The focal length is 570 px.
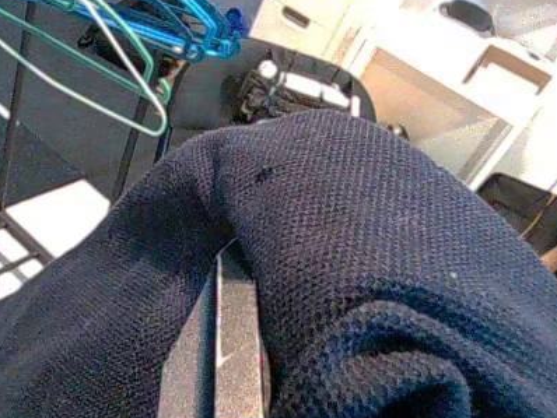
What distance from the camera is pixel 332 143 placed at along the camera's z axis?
0.10m

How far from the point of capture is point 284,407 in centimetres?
6.6

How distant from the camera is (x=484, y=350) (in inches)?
2.88

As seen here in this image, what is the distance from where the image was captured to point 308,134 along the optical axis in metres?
0.11

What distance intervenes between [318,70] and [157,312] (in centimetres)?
97.8

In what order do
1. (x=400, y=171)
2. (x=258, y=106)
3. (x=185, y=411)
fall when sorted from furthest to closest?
(x=258, y=106) > (x=400, y=171) > (x=185, y=411)

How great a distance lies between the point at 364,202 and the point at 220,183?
0.04 meters

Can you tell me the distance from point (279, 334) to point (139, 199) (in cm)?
7.4

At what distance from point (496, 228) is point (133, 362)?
0.07m

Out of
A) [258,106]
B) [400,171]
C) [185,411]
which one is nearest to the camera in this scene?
[185,411]

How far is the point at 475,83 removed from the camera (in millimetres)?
1679

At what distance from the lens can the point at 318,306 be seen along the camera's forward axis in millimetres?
73

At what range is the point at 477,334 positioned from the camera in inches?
2.91

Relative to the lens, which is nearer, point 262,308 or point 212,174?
point 262,308

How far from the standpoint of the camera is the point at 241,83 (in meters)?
1.00

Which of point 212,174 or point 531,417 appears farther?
point 212,174

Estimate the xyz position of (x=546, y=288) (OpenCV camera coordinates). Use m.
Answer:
(0.043, 0.013, 0.095)

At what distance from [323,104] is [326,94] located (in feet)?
0.07

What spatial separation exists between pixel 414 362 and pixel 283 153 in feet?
0.16

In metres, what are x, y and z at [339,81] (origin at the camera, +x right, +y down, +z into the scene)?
(0.113, -0.241, 1.063)

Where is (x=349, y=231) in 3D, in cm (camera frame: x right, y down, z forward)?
(1.0, 0.3, 8.1)

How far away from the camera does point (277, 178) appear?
9.8 centimetres

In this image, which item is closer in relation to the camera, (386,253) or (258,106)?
(386,253)
